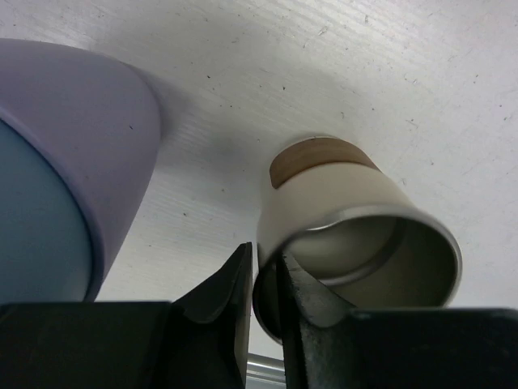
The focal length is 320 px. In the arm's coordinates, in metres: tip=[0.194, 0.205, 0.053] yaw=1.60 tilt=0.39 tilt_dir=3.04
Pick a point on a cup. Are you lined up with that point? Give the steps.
Cup: at (333, 212)
Where the gripper would land: (259, 193)
Error right in the image: about 0.027 m
Error up in the image: about 0.024 m (measured in the arm's xy plane; from this camera angle, the point appears below the landing spot)
Image right, in the arm's axes = (cos(yaw), sin(yaw)) = (cos(1.60), sin(1.60)) = (-0.029, 1.000)
Image up, in the arm's axes = (-sin(yaw), cos(yaw)) = (-1.000, -0.029)
Move = error right * image right + error up * image up = 0.027 * (-0.029, 1.000) + 0.024 * (-1.000, -0.029) = (-0.025, 0.026) m
Target = tip + move = (0.194, 0.205) + (-0.025, 0.026) = (0.169, 0.231) m
Distance to move = sqrt((-0.025)^2 + 0.026^2) = 0.036 m
Lined up (within 0.02 m)? 0.036 >= 0.02, so no
